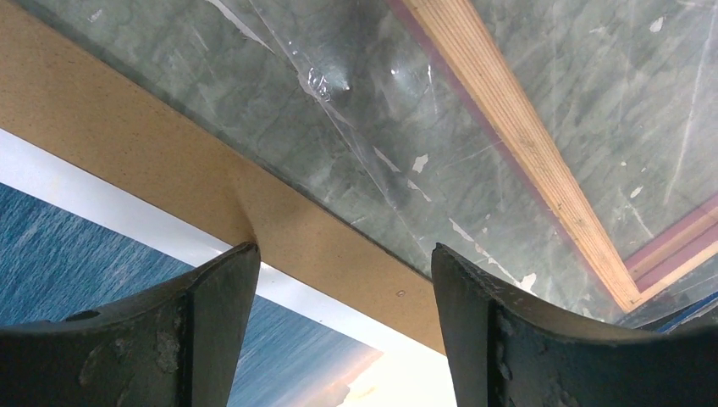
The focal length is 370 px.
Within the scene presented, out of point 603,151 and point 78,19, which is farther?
point 603,151

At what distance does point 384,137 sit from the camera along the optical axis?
0.473ft

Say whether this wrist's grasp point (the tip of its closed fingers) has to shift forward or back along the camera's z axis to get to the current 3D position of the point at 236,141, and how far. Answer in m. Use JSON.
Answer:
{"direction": "back", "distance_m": 0.020}

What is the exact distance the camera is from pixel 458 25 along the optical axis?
0.109m

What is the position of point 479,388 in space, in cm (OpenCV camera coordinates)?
(3.0, 4.6, 9.0)

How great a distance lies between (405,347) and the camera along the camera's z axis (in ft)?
0.743

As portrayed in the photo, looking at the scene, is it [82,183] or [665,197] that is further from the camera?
[665,197]

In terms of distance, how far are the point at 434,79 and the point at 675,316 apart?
1.094 ft

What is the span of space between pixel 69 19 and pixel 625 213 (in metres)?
0.270

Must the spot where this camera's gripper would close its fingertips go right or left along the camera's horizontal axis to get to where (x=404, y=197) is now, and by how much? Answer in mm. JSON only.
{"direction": "right", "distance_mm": 27}

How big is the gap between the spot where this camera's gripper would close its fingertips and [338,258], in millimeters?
22

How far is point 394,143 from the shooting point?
5.79 inches

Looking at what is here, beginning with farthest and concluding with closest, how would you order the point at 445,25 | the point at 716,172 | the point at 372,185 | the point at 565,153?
the point at 716,172 > the point at 565,153 > the point at 372,185 > the point at 445,25

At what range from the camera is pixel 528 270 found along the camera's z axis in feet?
0.728

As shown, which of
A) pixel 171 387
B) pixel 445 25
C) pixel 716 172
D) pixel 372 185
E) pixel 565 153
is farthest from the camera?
pixel 716 172

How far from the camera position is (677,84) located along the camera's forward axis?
0.170 meters

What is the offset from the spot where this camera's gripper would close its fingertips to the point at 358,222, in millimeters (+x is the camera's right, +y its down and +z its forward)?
(6, -10, 15)

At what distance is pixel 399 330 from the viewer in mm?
216

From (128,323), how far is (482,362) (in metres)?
0.078

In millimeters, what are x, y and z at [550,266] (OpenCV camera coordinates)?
(119, 38, 225)

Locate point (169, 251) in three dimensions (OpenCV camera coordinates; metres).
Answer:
(-0.073, 0.018, 0.142)

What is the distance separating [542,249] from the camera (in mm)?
213

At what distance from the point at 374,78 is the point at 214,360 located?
0.105 metres

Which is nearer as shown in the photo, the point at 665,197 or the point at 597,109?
the point at 597,109

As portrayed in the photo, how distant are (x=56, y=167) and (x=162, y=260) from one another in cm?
4.8

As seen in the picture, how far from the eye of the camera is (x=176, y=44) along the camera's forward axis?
108 millimetres

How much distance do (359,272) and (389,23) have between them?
0.110 m
